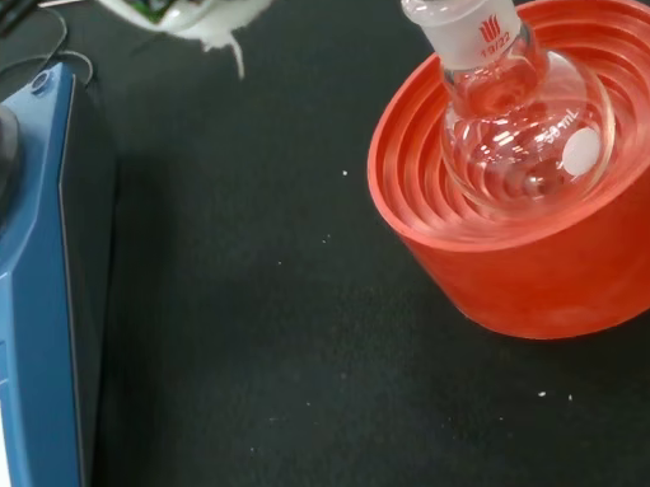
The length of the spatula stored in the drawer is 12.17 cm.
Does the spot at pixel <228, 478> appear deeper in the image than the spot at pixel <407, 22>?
nope
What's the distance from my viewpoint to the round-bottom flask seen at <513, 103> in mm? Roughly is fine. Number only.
209
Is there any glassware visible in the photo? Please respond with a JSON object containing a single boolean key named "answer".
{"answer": true}
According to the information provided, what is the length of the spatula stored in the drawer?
12.17 cm
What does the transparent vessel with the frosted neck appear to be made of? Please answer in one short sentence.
The vessel appears to be made of glass.
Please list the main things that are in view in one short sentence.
The view contains a clear glass flask, a red ridged holder, a blue device, part of a white object and a dark work surface.
